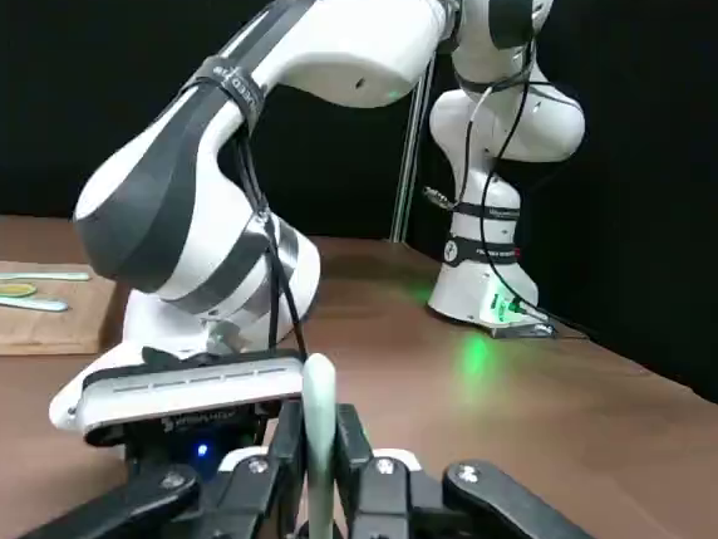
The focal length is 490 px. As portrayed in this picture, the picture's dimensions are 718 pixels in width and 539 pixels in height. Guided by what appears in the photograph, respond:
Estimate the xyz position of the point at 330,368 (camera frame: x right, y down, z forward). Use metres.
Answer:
(-0.008, 0.029, 0.141)

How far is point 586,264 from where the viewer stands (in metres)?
0.865

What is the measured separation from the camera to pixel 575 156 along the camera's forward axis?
88.5 cm

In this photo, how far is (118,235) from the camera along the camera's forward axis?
28.7cm

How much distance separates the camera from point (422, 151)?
1425 millimetres

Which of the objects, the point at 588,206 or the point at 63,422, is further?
the point at 588,206

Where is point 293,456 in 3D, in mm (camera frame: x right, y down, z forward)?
(-16, 46, 119)

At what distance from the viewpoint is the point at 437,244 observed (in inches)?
52.50

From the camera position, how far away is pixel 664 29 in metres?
0.742

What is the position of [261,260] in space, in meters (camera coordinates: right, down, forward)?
(-0.066, -0.006, 0.331)

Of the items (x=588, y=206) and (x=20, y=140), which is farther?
(x=20, y=140)

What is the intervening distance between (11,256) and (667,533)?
997 mm

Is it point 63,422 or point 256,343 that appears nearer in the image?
point 63,422

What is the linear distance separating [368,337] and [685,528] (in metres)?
0.425

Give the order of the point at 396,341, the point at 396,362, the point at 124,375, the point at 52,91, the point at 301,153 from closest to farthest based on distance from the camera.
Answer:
the point at 124,375 < the point at 396,362 < the point at 396,341 < the point at 52,91 < the point at 301,153

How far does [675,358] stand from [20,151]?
1.372 metres

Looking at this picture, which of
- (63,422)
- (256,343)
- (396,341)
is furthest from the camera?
(396,341)

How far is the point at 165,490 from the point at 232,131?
278mm

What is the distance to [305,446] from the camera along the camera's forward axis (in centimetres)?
13.8

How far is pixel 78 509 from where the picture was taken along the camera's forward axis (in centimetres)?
9.3

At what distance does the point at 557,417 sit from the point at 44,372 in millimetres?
566

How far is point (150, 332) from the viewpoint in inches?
13.84

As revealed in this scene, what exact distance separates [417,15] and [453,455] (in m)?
0.396
